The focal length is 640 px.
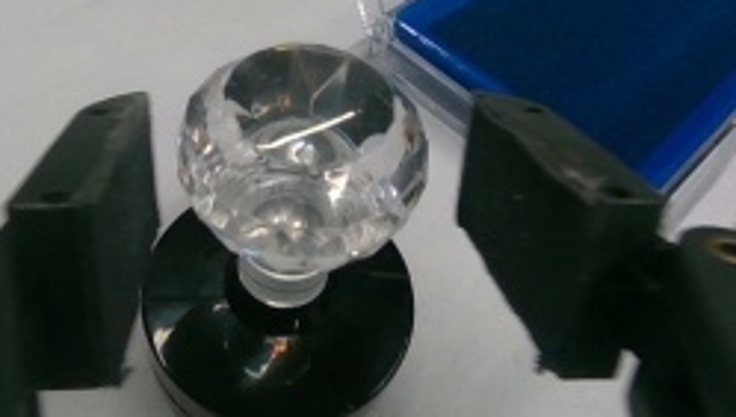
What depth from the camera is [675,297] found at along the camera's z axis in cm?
7.5

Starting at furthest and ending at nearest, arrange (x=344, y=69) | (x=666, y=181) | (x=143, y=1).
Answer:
(x=143, y=1)
(x=666, y=181)
(x=344, y=69)

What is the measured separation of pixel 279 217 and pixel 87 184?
0.025 metres

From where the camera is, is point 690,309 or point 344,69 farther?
point 344,69

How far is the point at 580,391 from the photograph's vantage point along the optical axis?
0.147m

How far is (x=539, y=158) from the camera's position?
0.088 meters

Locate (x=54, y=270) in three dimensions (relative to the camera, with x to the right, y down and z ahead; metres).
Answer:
(-0.036, 0.007, 0.069)

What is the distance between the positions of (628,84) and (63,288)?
0.160 metres

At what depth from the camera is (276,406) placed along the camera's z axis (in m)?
0.113

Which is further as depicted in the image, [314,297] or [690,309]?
[314,297]

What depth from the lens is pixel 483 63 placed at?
17.9 centimetres

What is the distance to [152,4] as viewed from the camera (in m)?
0.192

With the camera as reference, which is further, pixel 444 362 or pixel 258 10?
pixel 258 10

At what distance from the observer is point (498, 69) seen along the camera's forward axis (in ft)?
0.587

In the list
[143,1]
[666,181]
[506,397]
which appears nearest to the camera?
[506,397]

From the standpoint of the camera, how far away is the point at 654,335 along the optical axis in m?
0.077

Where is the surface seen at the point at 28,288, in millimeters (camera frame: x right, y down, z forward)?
(-39, 9, 69)

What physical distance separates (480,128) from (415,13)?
93 millimetres

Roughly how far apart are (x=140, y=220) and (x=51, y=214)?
0.020 metres

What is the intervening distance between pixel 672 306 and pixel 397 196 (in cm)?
3.4

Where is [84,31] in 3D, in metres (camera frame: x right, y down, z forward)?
(-0.086, -0.054, 0.181)

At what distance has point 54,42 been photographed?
0.176 metres

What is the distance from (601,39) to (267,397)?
0.142m
